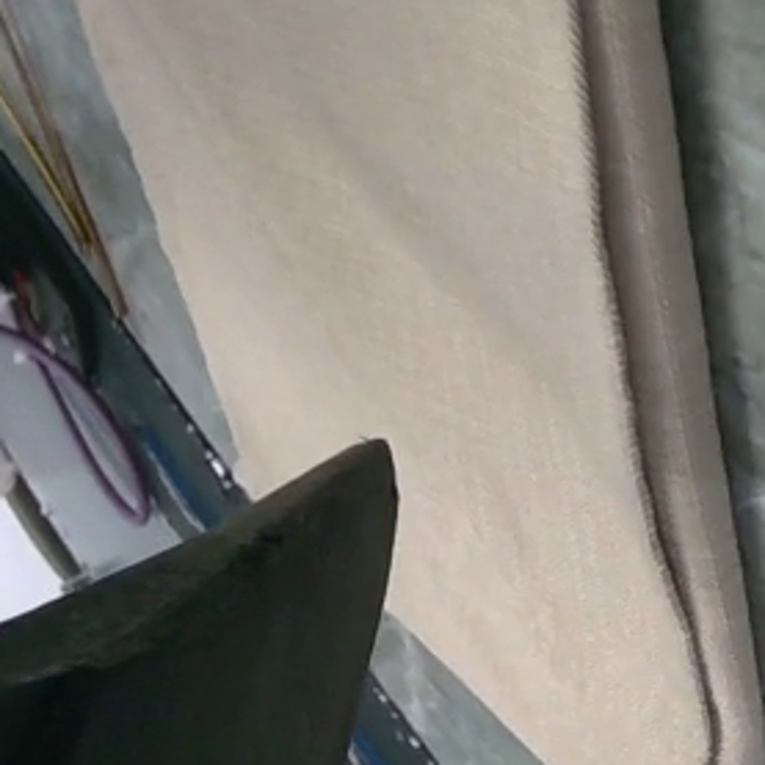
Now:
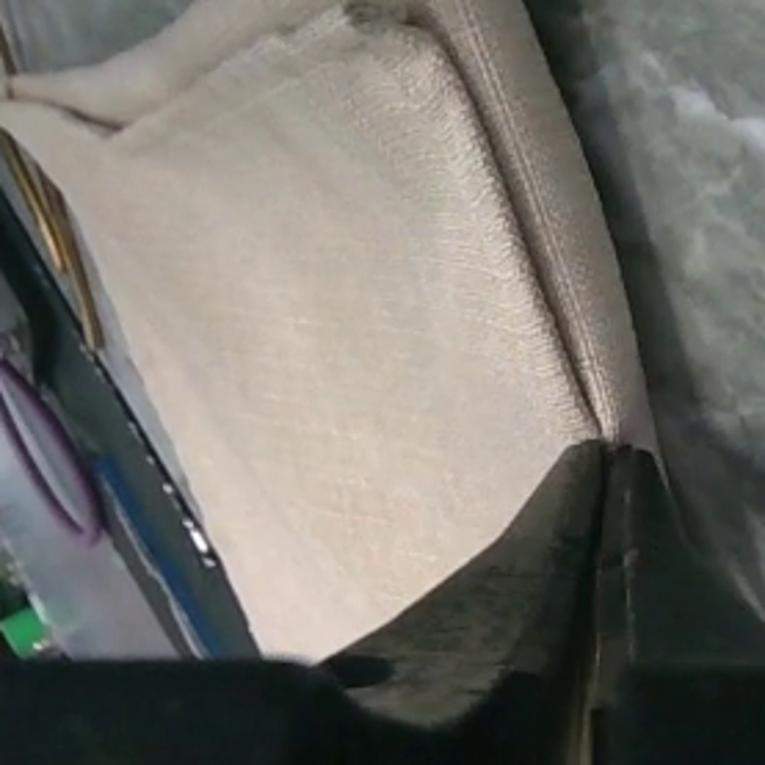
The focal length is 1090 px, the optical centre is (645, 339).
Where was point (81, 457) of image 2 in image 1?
[126, 432]
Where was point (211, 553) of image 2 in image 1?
[230, 475]
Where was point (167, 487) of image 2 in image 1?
[187, 426]
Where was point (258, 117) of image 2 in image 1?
out of view
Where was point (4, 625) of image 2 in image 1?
hidden
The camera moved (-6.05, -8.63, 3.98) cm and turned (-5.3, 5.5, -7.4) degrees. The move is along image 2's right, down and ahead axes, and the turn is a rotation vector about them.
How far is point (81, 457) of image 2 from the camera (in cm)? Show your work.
Same point in image 1: (126, 432)
Lens distortion: small
Corrected for the turn = (126, 432) rotated by (5.3, -5.5, 7.4) degrees = (-10, 255)
Shift in y = 255 − 457 = -202 px
Pixels from centre = 255 − 339 = -84 px
Depth = (focal length × move down − pixels from centre × move ahead) / shift = (1090 × (-8.63) − (-84) × 3.98) / (-202) = (-9406.7 − (-334.32)) / (-202) = -9072.38 / (-202) = 44.9 cm
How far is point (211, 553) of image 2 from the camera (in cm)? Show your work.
Same point in image 1: (230, 475)
Lens distortion: small
Corrected for the turn = (230, 475) rotated by (5.3, -5.5, 7.4) degrees = (100, 314)
Shift in y = 314 − 553 = -239 px
Pixels from centre = 314 − 339 = -25 px
Depth = (focal length × move down − pixels from centre × move ahead) / shift = (1090 × (-8.63) − (-25) × 3.98) / (-239) = (-9406.7 − (-99.5)) / (-239) = -9307.2 / (-239) = 38.9 cm
